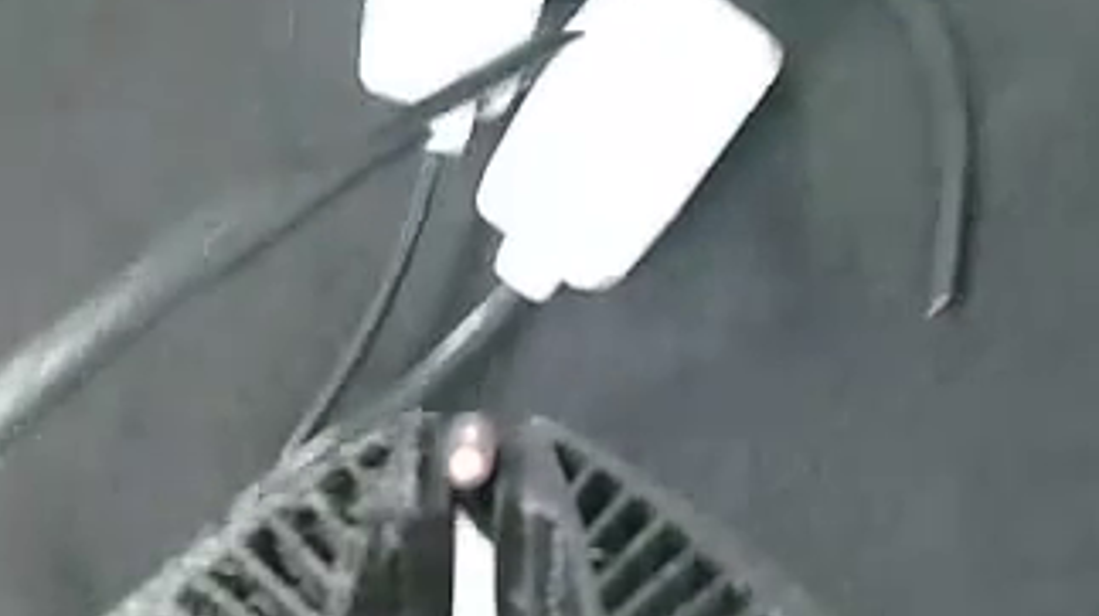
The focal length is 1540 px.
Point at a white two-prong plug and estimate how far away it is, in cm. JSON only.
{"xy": [620, 124], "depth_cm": 25.4}
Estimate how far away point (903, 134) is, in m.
0.260
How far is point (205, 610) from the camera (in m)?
0.105
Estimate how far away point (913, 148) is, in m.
0.260
